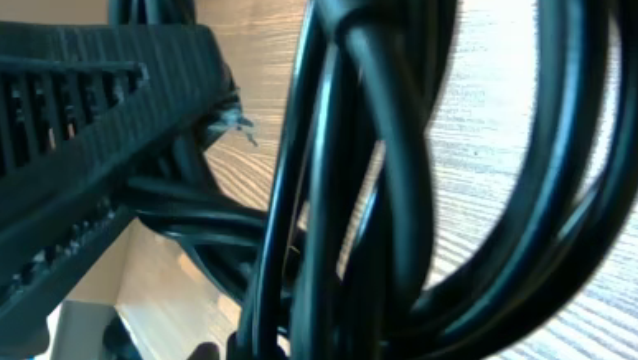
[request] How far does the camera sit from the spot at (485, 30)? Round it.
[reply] 30 centimetres
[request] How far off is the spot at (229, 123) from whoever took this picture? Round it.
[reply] 11 centimetres
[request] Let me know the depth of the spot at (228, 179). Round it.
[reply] 54 centimetres
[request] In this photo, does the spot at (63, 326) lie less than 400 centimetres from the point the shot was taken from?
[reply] yep
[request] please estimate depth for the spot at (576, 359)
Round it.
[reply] 23 centimetres
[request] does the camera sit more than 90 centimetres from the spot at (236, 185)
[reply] nope
